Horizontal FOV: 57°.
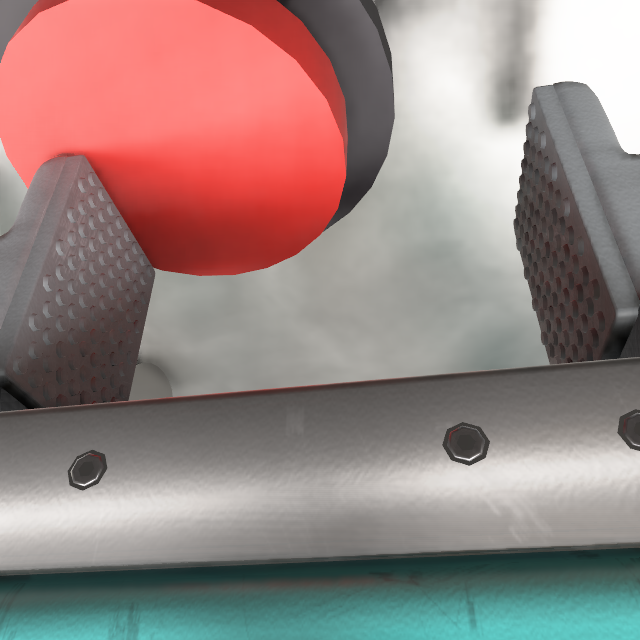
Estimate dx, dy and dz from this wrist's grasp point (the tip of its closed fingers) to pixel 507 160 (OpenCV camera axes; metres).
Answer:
(0.047, -0.012, 0.016)

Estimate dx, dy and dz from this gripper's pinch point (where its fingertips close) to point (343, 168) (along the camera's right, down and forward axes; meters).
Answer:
(0.006, -0.003, -0.009)

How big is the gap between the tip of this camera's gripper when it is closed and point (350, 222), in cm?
3.8

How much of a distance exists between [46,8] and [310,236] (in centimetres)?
6.6

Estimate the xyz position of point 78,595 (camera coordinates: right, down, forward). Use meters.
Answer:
(-0.025, 0.028, 0.061)

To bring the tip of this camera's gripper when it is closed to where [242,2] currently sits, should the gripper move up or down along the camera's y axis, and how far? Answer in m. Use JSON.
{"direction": "up", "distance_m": 0.026}

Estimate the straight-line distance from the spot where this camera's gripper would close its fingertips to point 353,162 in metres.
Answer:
0.02

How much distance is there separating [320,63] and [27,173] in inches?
2.60

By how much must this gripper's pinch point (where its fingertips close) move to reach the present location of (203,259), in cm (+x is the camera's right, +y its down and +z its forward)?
(-2.7, 1.3, 1.6)

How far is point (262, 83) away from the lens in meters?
0.10

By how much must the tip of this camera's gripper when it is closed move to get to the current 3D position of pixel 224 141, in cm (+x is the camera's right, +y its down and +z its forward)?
(-1.7, -0.7, -1.3)

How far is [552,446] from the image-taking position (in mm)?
61

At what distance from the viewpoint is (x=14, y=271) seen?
0.329 feet

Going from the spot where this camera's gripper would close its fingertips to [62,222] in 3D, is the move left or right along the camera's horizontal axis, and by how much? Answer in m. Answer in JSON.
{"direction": "left", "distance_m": 0.046}

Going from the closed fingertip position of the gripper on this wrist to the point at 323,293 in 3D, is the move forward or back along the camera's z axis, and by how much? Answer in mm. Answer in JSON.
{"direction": "forward", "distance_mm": 63}

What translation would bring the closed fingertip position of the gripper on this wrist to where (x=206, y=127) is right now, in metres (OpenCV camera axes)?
(-0.020, -0.009, -0.015)

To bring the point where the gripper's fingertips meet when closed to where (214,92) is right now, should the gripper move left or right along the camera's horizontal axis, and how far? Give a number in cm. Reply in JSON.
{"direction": "left", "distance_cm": 1.8}

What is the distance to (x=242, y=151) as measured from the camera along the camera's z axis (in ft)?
0.38

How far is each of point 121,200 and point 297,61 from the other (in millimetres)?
52

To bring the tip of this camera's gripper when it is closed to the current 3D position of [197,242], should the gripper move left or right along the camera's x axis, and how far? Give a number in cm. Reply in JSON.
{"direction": "left", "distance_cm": 2.8}
